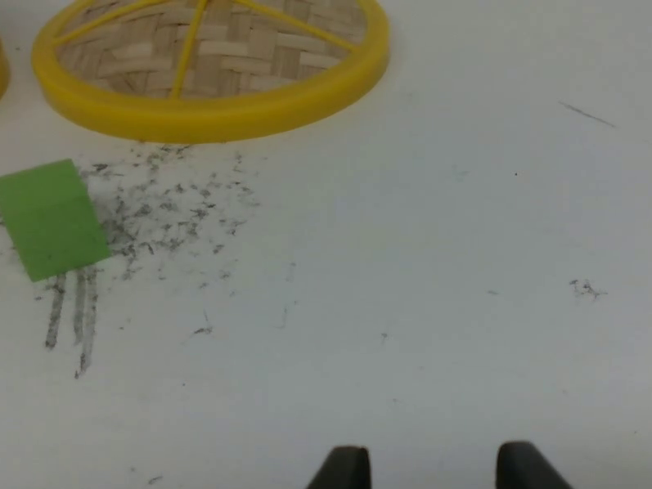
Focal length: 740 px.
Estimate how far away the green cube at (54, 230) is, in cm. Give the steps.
Physical size ≈ 4.6 cm
Endpoints: (31, 169), (69, 269)
Size in the image = √((69 - 31)² + (269 - 169)²) = 107 px
Depth = focal length · physical size / size in the image = 740 · 4.6 / 107 = 31.8 cm
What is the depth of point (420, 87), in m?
0.469
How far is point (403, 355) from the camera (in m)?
0.300
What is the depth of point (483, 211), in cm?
37.2
